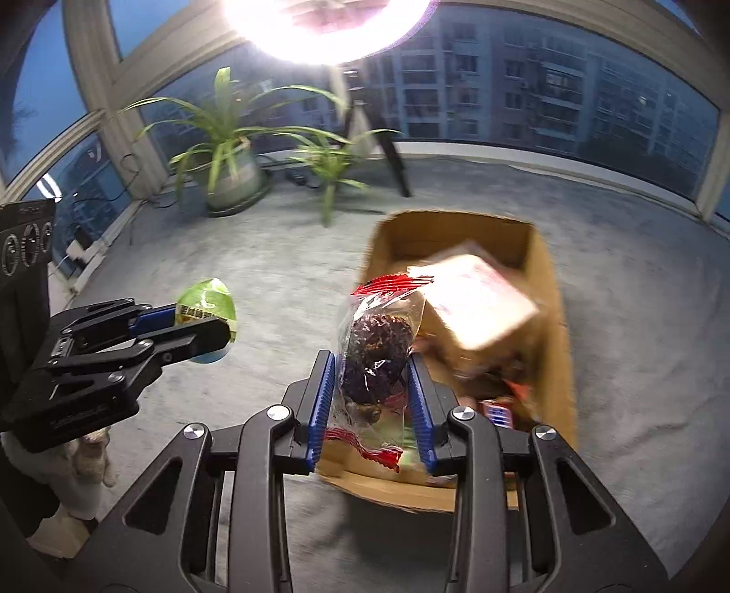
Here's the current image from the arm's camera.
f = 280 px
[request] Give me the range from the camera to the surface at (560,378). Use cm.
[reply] 16.7 cm.
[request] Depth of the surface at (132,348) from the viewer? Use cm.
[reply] 9.7 cm.
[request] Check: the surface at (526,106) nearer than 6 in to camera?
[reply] No.
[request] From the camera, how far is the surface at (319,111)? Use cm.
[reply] 49.0 cm.
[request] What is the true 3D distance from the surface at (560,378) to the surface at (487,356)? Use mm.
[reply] 64 mm.
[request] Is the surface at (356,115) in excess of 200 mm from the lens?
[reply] Yes.
